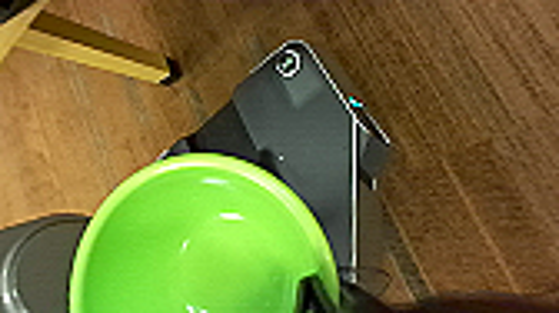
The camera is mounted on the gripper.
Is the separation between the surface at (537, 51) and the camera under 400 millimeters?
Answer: No
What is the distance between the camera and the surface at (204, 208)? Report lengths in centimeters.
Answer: 19.0 centimeters
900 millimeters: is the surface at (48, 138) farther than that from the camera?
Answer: Yes
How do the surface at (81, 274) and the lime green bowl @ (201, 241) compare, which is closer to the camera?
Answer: The surface at (81, 274)
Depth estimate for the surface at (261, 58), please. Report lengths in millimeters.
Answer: 1004 millimeters
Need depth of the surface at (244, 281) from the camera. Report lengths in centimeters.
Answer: 18.0 centimeters
